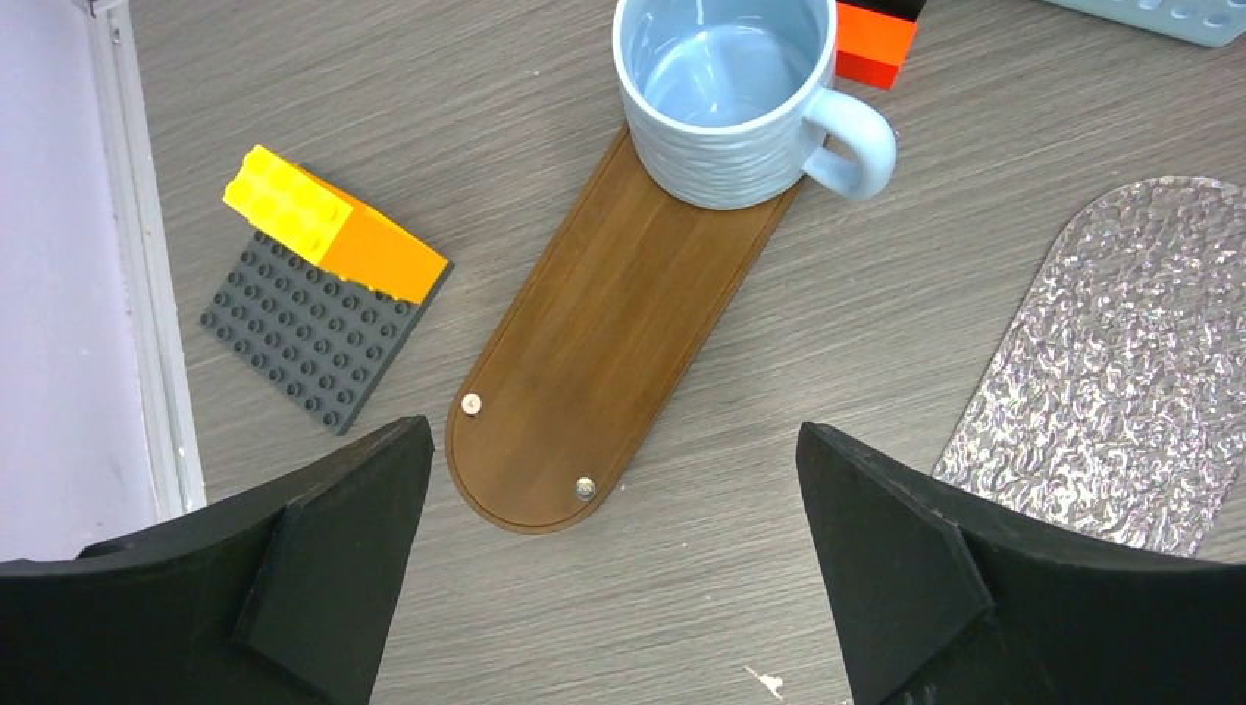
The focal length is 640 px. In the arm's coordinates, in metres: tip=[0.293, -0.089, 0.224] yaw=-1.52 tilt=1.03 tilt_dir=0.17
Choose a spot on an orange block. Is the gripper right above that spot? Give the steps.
Orange block: pixel (876, 35)
Going straight down, the gripper lands at: (689, 443)
Gap right in the picture ≈ 0.105 m
Gap up in the picture ≈ 0.209 m
Picture right, in the arm's axes = (cos(yaw), sin(yaw)) = (cos(-1.52), sin(-1.52)) = (0.051, -0.999)
Picture up, in the arm's axes = (-sin(yaw), cos(yaw)) = (0.999, 0.051)
Move = gap right × picture right + gap up × picture up = 0.105 × (0.051, -0.999) + 0.209 × (0.999, 0.051) = (0.214, -0.094) m
Goal = tip + move = (0.293, -0.089) + (0.214, -0.094) = (0.507, -0.183) m
Length of the move = √(0.214² + (-0.094)²) = 0.234 m
Lined up (within 0.02 m)? 0.234 ≥ 0.02, so no
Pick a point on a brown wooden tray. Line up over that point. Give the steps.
Brown wooden tray: pixel (647, 260)
Going straight down, the gripper lands at: (689, 443)
Gap right in the picture ≈ -0.018 m
Gap up in the picture ≈ 0.096 m
Picture right, in the arm's axes = (cos(yaw), sin(yaw)) = (cos(-1.52), sin(-1.52)) = (0.051, -0.999)
Picture up, in the arm's axes = (-sin(yaw), cos(yaw)) = (0.999, 0.051)
Move = gap right × picture right + gap up × picture up = -0.018 × (0.051, -0.999) + 0.096 × (0.999, 0.051) = (0.095, 0.023) m
Goal = tip + move = (0.293, -0.089) + (0.095, 0.023) = (0.388, -0.066) m
Length of the move = √(0.095² + 0.023²) = 0.098 m
Lined up before moving (within 0.02 m)? 0.098 ≥ 0.02, so no
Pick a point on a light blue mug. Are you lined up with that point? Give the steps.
Light blue mug: pixel (725, 62)
Going straight down, the gripper lands at: (689, 443)
Gap right in the picture ≈ 0.026 m
Gap up in the picture ≈ 0.196 m
Picture right, in the arm's axes = (cos(yaw), sin(yaw)) = (cos(-1.52), sin(-1.52)) = (0.051, -0.999)
Picture up, in the arm's axes = (-sin(yaw), cos(yaw)) = (0.999, 0.051)
Move = gap right × picture right + gap up × picture up = 0.026 × (0.051, -0.999) + 0.196 × (0.999, 0.051) = (0.197, -0.016) m
Goal = tip + move = (0.293, -0.089) + (0.197, -0.016) = (0.490, -0.105) m
Length of the move = √(0.197² + (-0.016)²) = 0.198 m
Lined up (within 0.02 m)? 0.198 ≥ 0.02, so no
